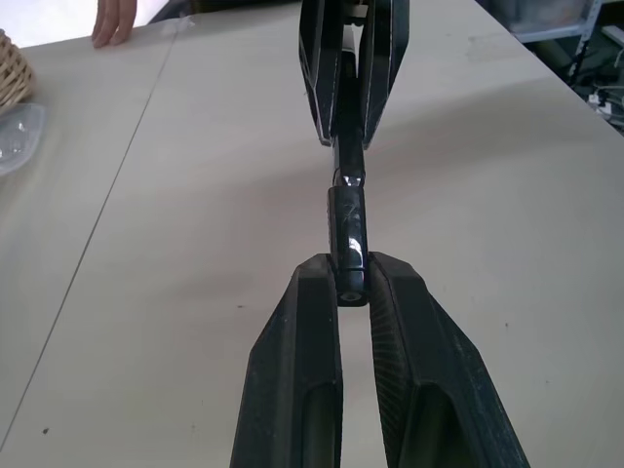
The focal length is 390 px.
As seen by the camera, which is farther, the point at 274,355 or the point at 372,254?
the point at 372,254

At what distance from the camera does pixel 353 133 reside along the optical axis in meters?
0.119

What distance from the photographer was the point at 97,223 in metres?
0.290

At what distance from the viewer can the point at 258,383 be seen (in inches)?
2.42

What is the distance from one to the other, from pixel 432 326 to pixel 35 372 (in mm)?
237

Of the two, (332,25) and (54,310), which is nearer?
(332,25)

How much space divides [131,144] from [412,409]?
36.8 cm

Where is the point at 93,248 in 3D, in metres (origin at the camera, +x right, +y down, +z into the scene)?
(-0.157, 0.010, 0.274)

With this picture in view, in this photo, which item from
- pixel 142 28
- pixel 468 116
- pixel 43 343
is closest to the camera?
pixel 43 343

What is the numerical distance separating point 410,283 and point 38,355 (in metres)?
0.237

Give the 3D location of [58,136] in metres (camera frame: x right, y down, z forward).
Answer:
(-0.257, -0.099, 0.387)

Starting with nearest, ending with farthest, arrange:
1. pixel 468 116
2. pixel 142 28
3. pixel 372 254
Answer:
pixel 372 254
pixel 468 116
pixel 142 28

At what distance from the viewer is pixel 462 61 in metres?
0.377

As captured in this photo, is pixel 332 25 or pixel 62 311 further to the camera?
pixel 62 311

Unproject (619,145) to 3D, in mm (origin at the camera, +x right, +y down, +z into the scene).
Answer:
(215, -62, 266)

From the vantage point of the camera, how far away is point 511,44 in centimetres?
39.0

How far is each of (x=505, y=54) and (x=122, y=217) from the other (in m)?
0.384

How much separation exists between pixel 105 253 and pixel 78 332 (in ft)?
0.203

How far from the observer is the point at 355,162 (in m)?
0.114

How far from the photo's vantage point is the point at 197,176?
12.20 inches

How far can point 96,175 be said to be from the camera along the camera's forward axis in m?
0.332

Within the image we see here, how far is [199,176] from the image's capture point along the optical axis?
0.309m
